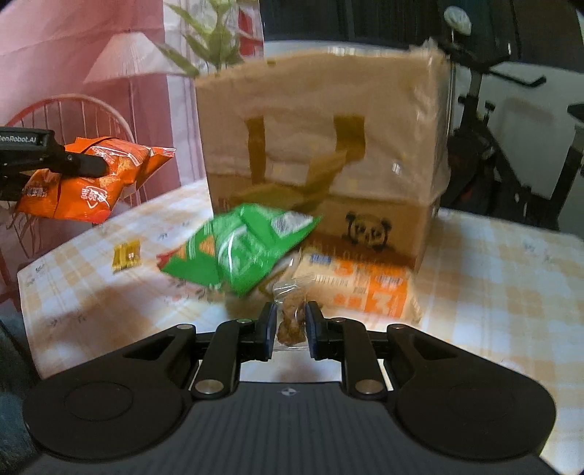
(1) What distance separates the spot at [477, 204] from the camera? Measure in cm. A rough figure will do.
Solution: 106 centimetres
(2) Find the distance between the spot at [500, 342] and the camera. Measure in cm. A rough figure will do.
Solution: 16 centimetres
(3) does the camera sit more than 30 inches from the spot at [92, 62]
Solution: no
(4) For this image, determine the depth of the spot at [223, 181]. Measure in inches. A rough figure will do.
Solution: 14 inches
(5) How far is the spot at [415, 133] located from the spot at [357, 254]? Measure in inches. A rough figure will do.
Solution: 5 inches
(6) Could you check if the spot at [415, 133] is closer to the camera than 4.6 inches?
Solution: no
